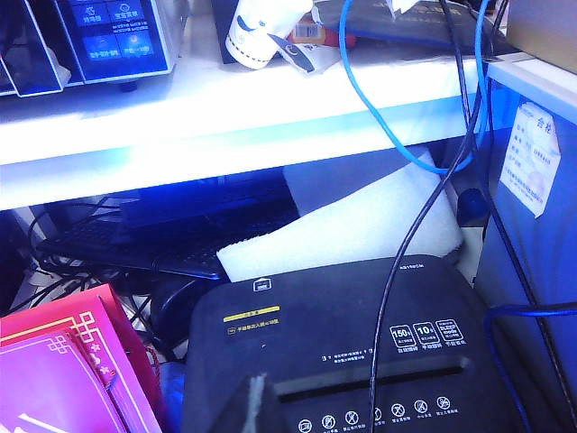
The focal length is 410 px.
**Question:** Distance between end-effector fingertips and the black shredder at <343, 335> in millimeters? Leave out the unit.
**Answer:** 358

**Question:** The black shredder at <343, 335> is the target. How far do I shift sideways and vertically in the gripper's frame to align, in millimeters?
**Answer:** right 56, down 255

